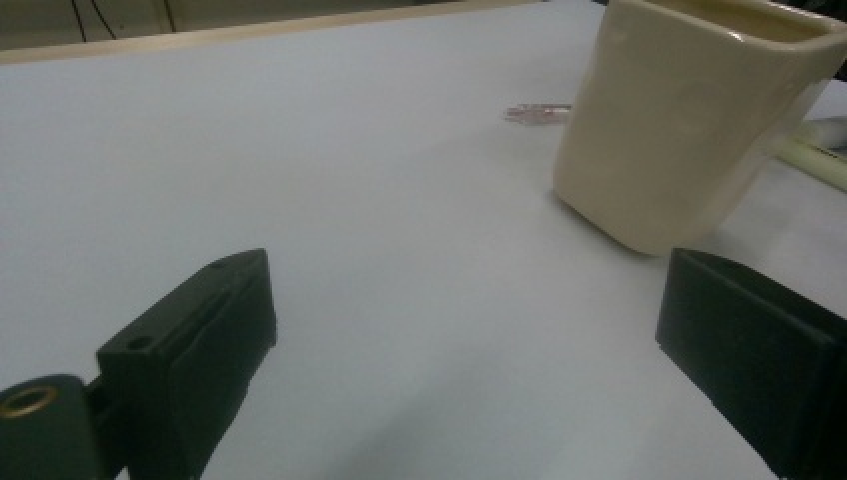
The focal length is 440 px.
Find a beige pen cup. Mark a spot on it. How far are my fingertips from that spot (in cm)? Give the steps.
Where the fingertips would meet: at (460, 269), depth: about 11.4 cm
Beige pen cup: at (714, 69), depth: about 16.0 cm
Forward = object depth - fingertip depth = 16.0 - 11.4 = 4.6 cm
Right of the fingertips: about 9.8 cm
Down from the fingertips: about -7.1 cm
Total distance = sqrt(forward^2 + right^2 + down^2) = sqrt(4.6^2 + 9.8^2 + (-7.1)^2) = 12.9 cm
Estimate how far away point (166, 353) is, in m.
0.060
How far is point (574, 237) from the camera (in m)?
0.234
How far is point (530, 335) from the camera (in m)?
0.183
